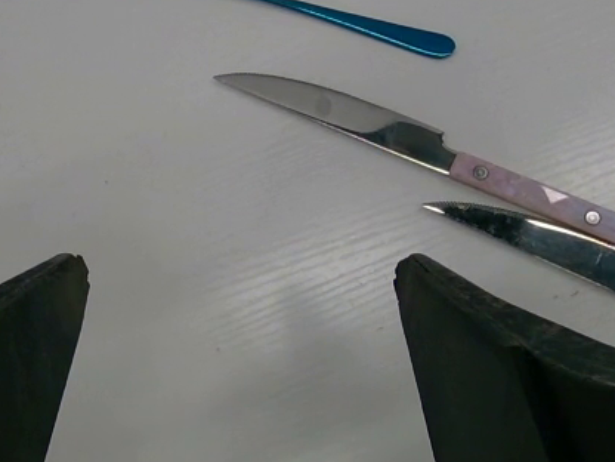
With columns numbered from the right edge, is the column shift that would bring the pink-handled knife at [448, 153] to the centre negative or positive?
Positive
To get the pink-handled knife at [448, 153] farther from the gripper, should someone slide it left or right in the camera image?
Right
